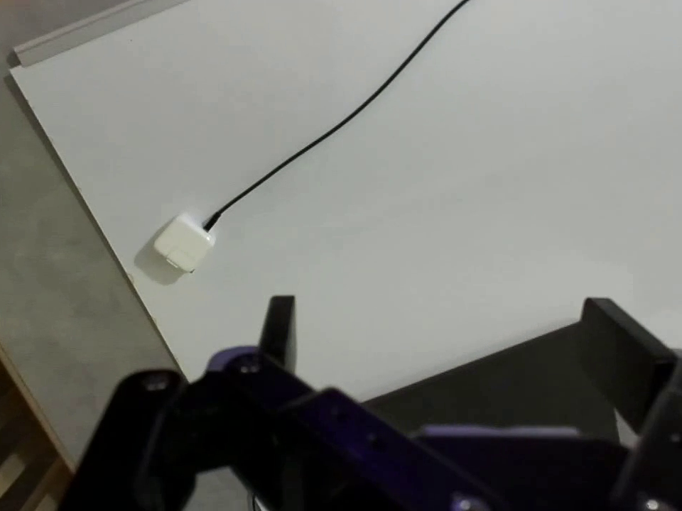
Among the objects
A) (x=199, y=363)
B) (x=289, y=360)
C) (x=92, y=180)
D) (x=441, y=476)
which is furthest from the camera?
(x=199, y=363)

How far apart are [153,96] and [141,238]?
0.139 metres

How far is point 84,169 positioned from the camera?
50.1cm

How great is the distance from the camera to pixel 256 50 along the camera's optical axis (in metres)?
0.487

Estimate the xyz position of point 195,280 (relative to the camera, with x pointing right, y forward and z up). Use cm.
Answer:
(-15.3, 54.6, -2.6)

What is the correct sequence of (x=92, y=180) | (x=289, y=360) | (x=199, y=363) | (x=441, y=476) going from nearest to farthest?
(x=441, y=476) → (x=289, y=360) → (x=92, y=180) → (x=199, y=363)

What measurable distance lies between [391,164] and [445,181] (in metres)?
0.061

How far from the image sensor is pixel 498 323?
0.600 meters

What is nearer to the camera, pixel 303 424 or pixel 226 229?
pixel 303 424

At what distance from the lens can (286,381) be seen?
0.360 feet

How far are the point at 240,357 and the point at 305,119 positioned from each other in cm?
42.5

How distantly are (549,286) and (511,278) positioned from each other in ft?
0.156

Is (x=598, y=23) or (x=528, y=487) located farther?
(x=598, y=23)

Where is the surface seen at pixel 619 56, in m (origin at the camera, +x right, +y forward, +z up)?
(0.285, 0.533, 0.204)

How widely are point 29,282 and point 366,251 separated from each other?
344 mm

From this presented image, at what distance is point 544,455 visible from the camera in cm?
9.0

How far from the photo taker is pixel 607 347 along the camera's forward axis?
143 millimetres

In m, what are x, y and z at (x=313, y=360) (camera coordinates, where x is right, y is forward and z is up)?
(-0.031, 0.587, -0.119)

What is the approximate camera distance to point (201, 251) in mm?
513

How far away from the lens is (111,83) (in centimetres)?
48.1

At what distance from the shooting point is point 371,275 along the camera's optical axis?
0.565 meters

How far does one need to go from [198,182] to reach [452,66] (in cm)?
27.5

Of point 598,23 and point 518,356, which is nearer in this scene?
point 598,23
